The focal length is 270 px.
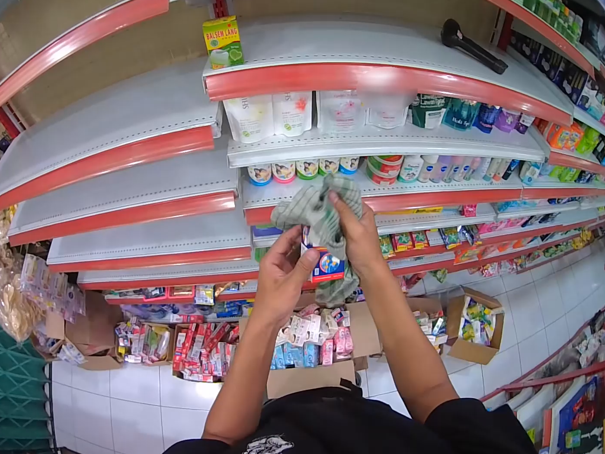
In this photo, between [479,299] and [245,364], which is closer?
[245,364]

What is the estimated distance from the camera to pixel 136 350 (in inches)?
42.88

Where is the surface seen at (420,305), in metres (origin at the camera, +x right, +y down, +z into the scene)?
(0.629, 0.402, 1.257)

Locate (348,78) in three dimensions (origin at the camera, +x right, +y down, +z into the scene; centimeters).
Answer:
(7.9, -23.9, 38.0)

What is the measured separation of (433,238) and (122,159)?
100.5cm

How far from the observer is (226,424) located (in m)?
0.292

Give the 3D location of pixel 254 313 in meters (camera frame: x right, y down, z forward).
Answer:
(-0.061, 0.111, 0.326)

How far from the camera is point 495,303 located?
1.233m

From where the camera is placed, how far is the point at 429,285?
1.408m

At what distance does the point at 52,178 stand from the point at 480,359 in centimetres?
184.0

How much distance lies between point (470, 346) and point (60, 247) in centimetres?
197.8

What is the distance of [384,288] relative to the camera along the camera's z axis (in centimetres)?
32.7

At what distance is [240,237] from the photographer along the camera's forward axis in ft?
2.449

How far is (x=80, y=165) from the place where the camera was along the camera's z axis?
376 mm

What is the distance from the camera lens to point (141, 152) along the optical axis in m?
0.392

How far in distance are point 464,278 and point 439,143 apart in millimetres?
1300

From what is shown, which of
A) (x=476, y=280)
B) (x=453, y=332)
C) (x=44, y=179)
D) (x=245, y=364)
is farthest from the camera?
(x=476, y=280)

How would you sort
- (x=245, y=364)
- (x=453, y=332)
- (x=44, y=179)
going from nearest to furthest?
(x=245, y=364)
(x=44, y=179)
(x=453, y=332)

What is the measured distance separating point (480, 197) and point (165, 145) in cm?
89.3

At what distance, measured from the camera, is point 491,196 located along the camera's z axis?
28.81 inches

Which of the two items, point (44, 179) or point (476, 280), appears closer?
point (44, 179)

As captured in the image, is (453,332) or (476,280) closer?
(453,332)

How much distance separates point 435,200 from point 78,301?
59.93 inches
